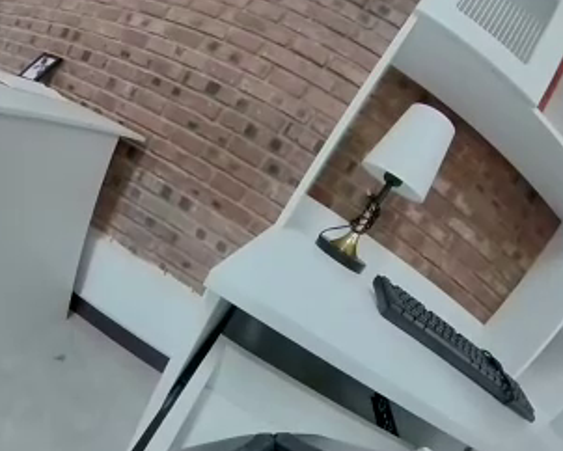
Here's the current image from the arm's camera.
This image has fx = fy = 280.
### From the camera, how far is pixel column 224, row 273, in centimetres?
roughly 22 cm

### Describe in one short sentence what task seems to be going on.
The gripper seems to be near a white desk with its drawer open, perhaps to open or close the drawer.

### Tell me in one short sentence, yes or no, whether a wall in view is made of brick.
Yes, there is a brick-patterned wall in view.

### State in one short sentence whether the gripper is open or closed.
The gripper looks closed, with its dark tips together at the bottom edge of the photo.

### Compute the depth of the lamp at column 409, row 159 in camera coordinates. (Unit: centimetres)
roughly 56 cm

